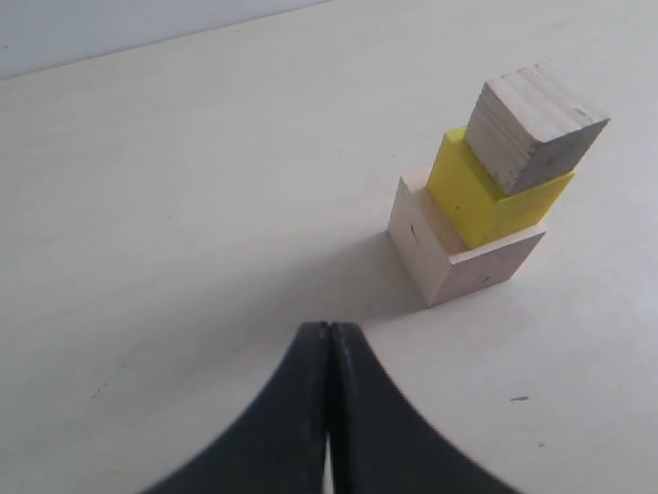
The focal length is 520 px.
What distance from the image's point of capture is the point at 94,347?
1.304 feet

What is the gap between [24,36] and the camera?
0.505 m

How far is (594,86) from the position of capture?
22.11 inches

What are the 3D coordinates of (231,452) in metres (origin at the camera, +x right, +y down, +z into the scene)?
(-0.013, 0.027, 0.069)

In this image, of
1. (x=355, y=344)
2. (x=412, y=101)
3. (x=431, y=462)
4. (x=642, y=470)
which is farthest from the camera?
(x=412, y=101)

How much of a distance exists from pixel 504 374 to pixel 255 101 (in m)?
0.348

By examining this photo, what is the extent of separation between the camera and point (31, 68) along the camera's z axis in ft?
1.753

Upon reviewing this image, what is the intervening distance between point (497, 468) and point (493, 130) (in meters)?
0.231

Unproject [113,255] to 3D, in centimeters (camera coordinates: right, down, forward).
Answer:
(-17.9, 0.7, 43.6)

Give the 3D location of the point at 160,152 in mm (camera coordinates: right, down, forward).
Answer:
(-160, -89, 491)

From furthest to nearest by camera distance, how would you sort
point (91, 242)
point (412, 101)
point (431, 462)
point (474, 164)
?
point (412, 101)
point (91, 242)
point (474, 164)
point (431, 462)

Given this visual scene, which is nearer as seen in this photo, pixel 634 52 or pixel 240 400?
pixel 240 400

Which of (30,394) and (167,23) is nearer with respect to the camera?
(30,394)

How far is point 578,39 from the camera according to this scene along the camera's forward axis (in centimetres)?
59.8

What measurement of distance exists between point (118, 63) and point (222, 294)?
297 mm

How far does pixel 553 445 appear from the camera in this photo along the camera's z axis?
0.378 meters

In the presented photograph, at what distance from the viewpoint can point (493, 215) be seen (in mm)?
323

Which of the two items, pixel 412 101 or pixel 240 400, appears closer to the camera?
pixel 240 400

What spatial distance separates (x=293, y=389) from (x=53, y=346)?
372 millimetres

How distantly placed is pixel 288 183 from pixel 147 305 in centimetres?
16.3

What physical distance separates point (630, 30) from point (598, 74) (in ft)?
0.320

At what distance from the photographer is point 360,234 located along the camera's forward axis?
45.7 cm

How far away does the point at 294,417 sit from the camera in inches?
3.10
